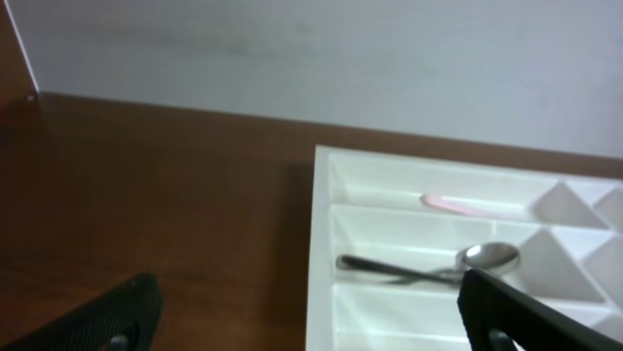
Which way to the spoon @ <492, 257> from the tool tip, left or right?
right

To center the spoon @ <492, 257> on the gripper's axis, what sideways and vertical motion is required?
right 20.0 cm / down 16.4 cm

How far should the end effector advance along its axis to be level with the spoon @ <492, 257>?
20.5 cm

